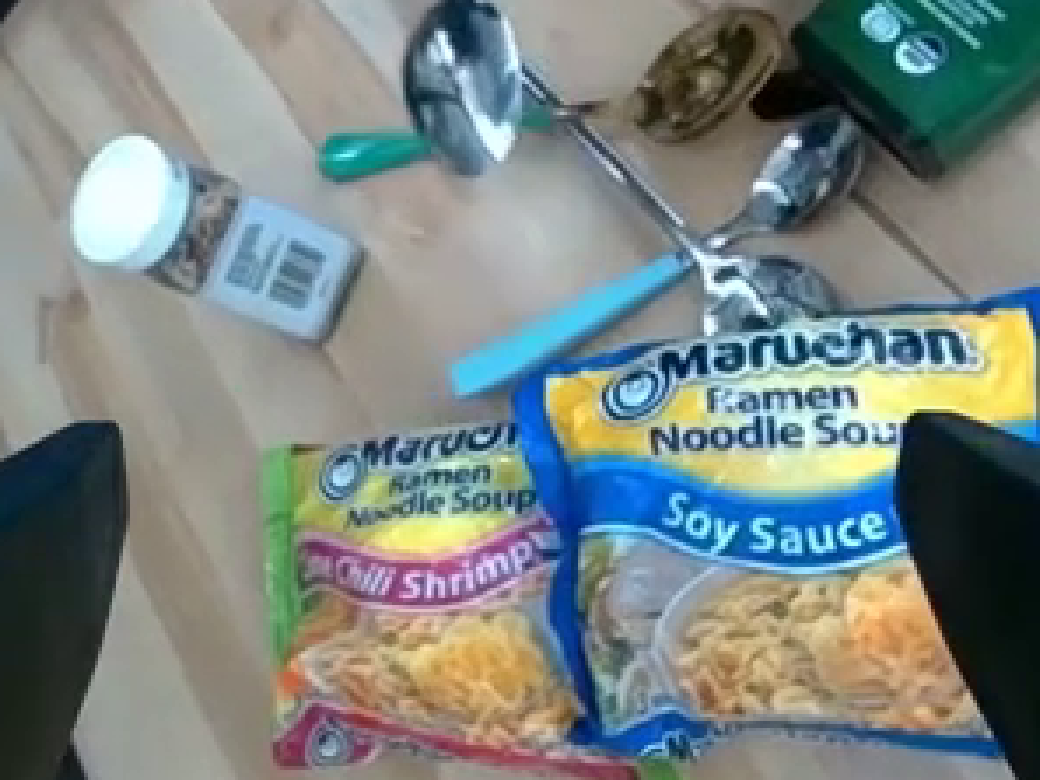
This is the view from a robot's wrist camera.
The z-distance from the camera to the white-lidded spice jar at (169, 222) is 36.9 cm.
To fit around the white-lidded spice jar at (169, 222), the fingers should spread 4.0 cm.
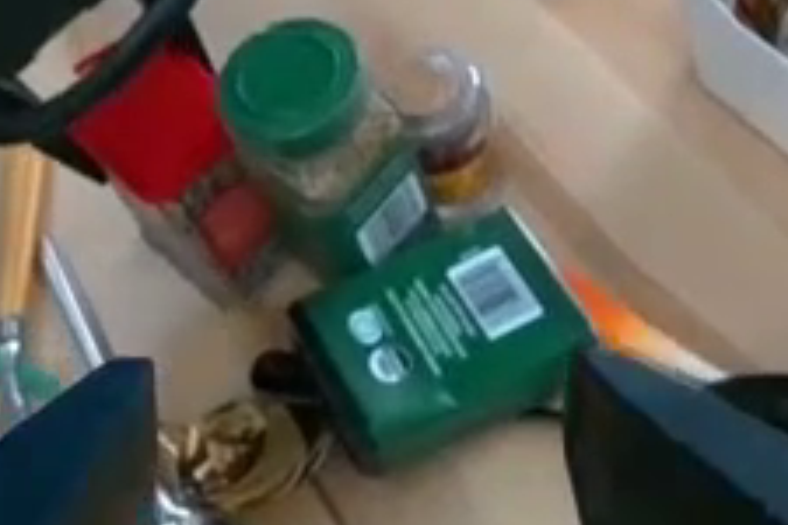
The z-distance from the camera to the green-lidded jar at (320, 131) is 32.5 cm.
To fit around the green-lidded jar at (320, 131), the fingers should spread 4.5 cm.
